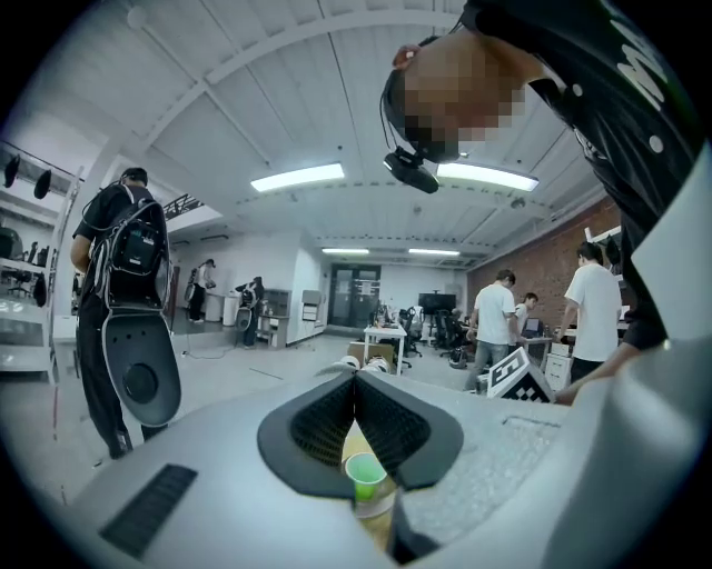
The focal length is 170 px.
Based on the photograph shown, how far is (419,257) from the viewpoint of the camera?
16.225 ft

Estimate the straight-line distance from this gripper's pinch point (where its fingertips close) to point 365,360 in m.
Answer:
2.438

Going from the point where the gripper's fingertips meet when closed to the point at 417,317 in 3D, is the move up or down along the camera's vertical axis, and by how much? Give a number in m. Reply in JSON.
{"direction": "down", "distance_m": 0.730}

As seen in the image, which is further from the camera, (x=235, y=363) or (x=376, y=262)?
(x=376, y=262)

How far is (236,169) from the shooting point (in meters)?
1.928

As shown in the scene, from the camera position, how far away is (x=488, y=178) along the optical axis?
1.350m

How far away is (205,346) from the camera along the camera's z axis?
8.059 ft

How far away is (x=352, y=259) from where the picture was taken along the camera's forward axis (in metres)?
5.561

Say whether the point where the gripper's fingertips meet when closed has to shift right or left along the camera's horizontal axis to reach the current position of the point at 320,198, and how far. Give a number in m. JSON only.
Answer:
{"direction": "left", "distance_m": 0.572}

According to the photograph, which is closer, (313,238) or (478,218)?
(478,218)

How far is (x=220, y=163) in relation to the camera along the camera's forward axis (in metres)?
1.761

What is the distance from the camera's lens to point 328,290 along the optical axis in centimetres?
577.5

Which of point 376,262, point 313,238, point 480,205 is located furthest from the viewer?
point 376,262

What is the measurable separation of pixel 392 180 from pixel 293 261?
9.091 ft

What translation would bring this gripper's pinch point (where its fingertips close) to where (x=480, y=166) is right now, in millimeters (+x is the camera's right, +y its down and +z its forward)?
(1258, -1282, 1149)

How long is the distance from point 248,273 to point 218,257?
141.3 cm

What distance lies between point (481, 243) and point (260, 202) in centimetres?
518.9

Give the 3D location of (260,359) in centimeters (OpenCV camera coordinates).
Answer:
(-167.7, 129.9, 262.1)

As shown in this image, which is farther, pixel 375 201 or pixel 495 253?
pixel 495 253

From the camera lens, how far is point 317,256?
4.939 m

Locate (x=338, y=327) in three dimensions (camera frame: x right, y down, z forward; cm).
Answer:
(-56.7, 138.5, 558.1)

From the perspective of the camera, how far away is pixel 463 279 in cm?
499.5

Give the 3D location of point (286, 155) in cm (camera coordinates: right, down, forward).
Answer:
(-90.2, -172.5, 177.9)

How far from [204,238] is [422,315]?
21.848ft

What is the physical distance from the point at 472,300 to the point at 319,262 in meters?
4.893

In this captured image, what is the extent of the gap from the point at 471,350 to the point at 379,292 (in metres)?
3.100

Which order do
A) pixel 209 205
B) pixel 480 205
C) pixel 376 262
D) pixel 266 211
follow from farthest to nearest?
1. pixel 376 262
2. pixel 266 211
3. pixel 209 205
4. pixel 480 205
